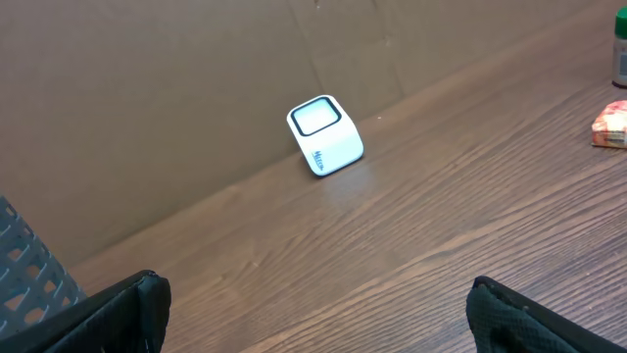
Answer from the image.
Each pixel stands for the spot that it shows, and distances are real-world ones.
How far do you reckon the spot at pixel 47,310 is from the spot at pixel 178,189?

about 36.5 cm

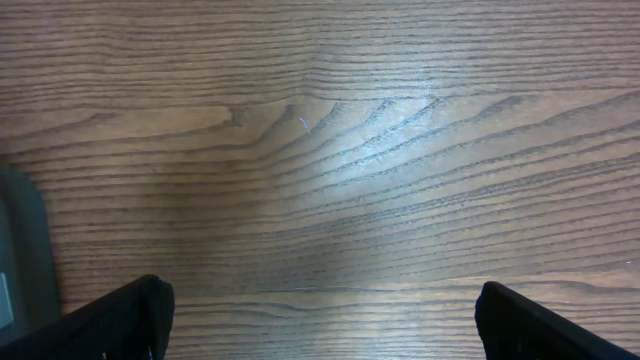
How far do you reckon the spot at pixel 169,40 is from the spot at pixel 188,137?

about 6.1 cm

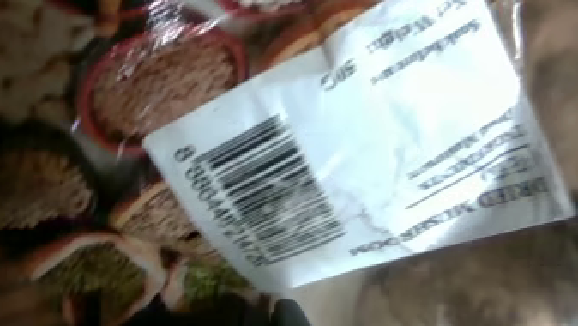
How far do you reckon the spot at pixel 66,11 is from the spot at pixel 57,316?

about 4.5 cm

